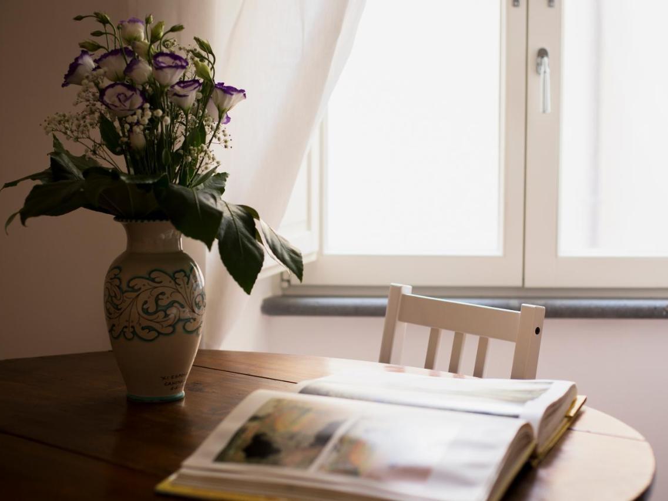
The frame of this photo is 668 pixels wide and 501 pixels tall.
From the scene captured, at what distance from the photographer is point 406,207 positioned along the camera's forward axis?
218cm

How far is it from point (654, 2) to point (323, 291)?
118 cm

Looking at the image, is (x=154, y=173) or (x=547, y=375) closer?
(x=154, y=173)

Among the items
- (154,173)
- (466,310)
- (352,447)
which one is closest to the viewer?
(352,447)

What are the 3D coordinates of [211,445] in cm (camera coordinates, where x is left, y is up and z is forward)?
(13, -20, 81)

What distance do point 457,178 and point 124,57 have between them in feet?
4.41

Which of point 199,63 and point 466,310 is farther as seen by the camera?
point 466,310

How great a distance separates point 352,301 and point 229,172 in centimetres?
68

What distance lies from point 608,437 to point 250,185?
0.90 meters

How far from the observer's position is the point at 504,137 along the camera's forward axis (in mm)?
2096

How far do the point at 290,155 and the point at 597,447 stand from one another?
97 cm

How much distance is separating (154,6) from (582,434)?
1094 millimetres

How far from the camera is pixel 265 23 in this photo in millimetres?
1581

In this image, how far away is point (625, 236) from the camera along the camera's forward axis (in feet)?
6.95

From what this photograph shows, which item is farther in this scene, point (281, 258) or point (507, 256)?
point (507, 256)

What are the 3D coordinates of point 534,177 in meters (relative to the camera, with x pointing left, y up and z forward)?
(-0.54, 0.20, 2.09)

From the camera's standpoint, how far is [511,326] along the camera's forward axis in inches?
49.3

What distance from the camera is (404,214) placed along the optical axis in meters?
2.18

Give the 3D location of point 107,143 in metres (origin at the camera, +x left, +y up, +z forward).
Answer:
(0.29, 0.14, 1.00)

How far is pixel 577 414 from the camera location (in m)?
1.02

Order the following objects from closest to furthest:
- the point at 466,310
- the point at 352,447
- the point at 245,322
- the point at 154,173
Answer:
the point at 352,447 < the point at 154,173 < the point at 466,310 < the point at 245,322

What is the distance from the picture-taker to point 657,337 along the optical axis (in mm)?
2049

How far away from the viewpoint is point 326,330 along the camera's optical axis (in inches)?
84.0
